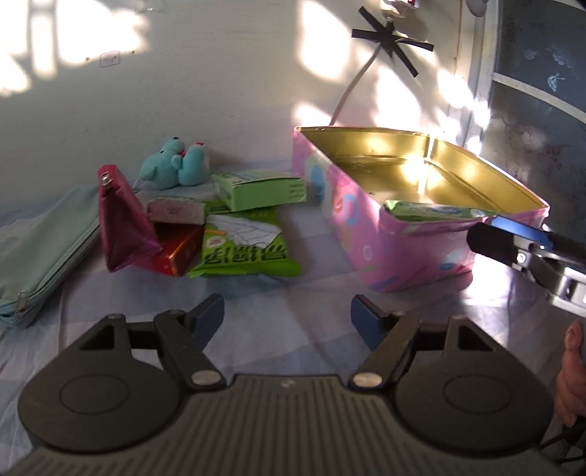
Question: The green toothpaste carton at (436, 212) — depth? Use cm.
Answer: approximately 19.7 cm

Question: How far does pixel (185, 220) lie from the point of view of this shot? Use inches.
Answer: approximately 9.9 in

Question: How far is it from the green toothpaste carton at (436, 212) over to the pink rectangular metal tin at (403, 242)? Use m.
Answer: approximately 0.039 m

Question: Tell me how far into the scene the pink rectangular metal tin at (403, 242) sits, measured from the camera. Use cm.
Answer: approximately 19.6 cm

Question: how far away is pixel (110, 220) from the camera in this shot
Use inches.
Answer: approximately 7.1 in

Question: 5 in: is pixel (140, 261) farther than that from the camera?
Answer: yes

